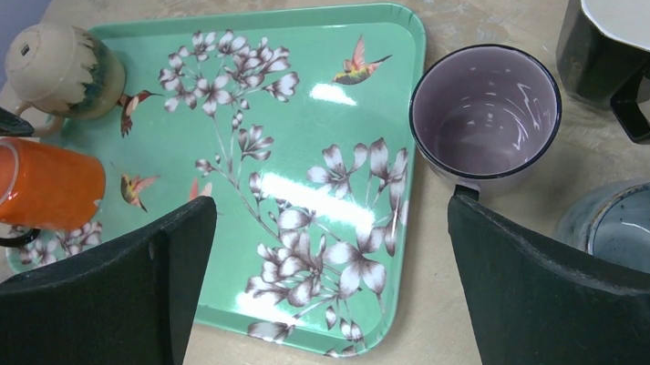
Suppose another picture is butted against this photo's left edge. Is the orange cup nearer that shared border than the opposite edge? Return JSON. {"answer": "yes"}
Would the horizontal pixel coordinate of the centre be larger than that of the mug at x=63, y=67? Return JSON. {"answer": "yes"}
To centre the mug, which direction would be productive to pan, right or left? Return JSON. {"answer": "left"}
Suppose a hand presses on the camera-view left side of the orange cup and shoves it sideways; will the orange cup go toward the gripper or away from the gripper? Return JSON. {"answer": "toward the gripper"}
